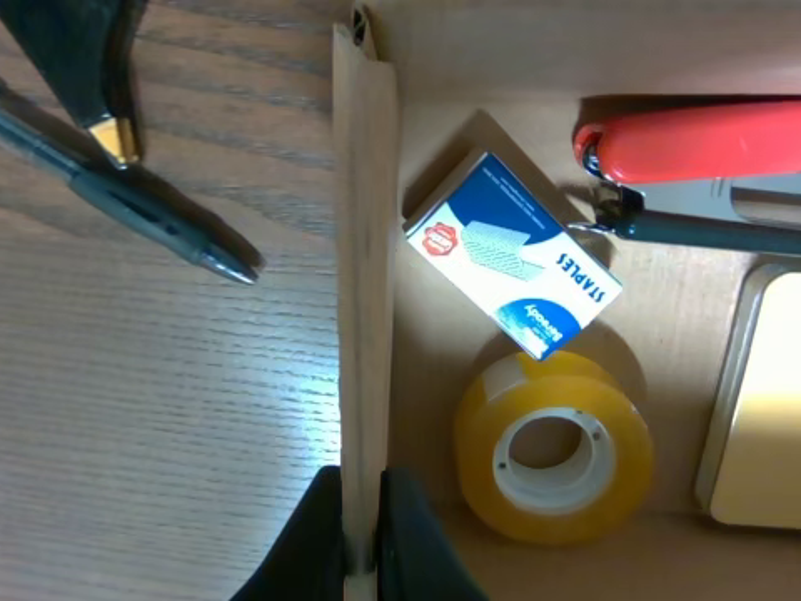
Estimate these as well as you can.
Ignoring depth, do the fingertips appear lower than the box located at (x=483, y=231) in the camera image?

yes

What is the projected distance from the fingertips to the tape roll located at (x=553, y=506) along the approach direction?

4.5 centimetres

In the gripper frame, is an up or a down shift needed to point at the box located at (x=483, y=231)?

up

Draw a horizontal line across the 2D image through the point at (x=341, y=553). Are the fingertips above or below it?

above

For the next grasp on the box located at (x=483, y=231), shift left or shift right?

right

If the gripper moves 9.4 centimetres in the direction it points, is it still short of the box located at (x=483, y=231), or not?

no

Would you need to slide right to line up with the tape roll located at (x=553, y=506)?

yes

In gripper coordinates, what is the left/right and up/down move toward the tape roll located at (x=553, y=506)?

5.7 centimetres to the right / 5.2 centimetres down

